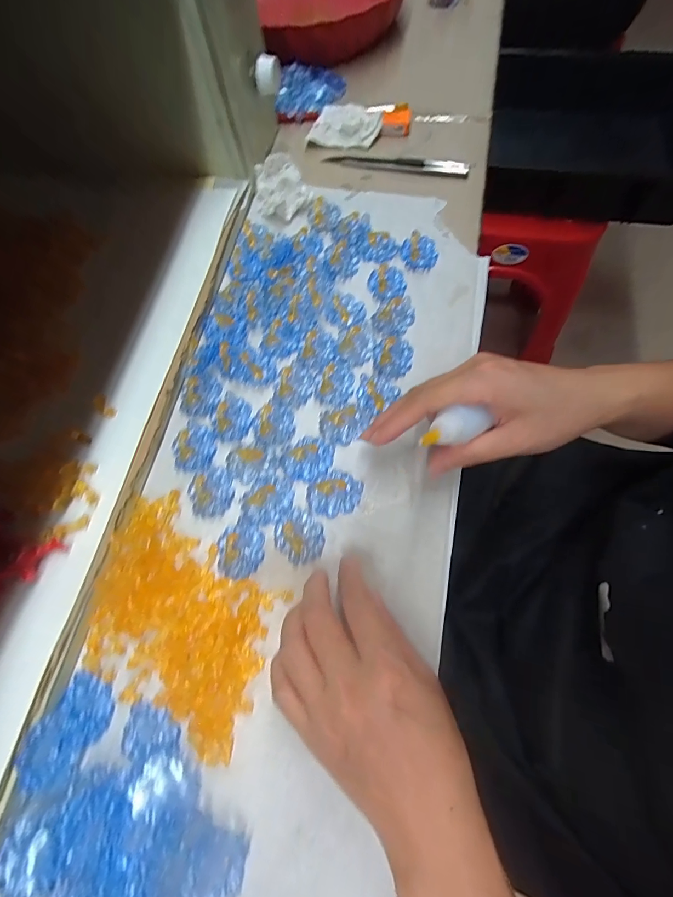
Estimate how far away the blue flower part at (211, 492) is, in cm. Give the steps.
Edges: (214, 467), (214, 518)
Real size ~ 3.6 cm
Size in the image = 518 - 467 = 51 px
Focal length ~ 390 px
Distance = focal length * real size / size in the image = 390 * 3.6 / 51 = 27.5 cm
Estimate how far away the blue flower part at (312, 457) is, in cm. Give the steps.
Edges: (285, 459), (333, 459)
Real size ~ 3.4 cm
Size in the image = 333 - 285 = 48 px
Distance = focal length * real size / size in the image = 390 * 3.4 / 48 = 27.6 cm
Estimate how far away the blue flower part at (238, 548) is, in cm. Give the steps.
Edges: (240, 518), (240, 578)
Real size ~ 4.0 cm
Size in the image = 578 - 518 = 60 px
Distance = focal length * real size / size in the image = 390 * 4.0 / 60 = 26.0 cm
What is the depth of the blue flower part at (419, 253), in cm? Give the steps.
Edges: (416, 231), (416, 271)
Real size ~ 3.5 cm
Size in the image = 271 - 231 = 40 px
Distance = focal length * real size / size in the image = 390 * 3.5 / 40 = 34.1 cm
